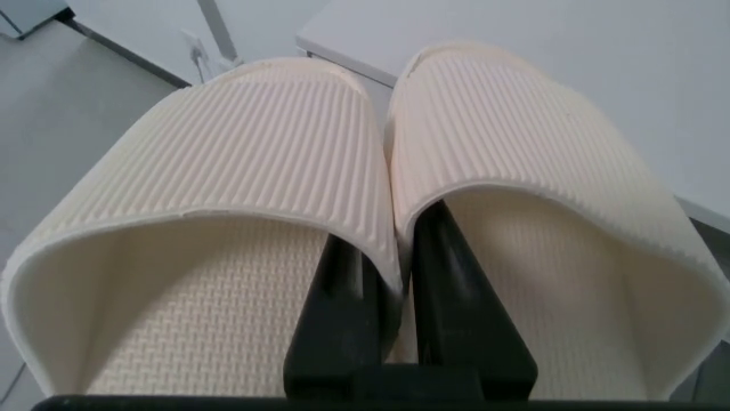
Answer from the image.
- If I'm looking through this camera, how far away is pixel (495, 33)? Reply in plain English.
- Pixel (495, 33) is at a depth of 31.8 centimetres.
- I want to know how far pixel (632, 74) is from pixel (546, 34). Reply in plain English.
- As the crow flies, pixel (632, 74) to pixel (546, 34) is 7.1 centimetres.
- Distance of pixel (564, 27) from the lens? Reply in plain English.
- Pixel (564, 27) appears at a camera distance of 30.4 centimetres.
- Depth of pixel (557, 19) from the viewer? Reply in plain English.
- The estimated depth of pixel (557, 19) from the camera is 30.9 centimetres.
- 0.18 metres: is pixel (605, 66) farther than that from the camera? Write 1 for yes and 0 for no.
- 1
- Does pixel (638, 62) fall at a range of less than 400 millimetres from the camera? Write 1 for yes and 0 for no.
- 1
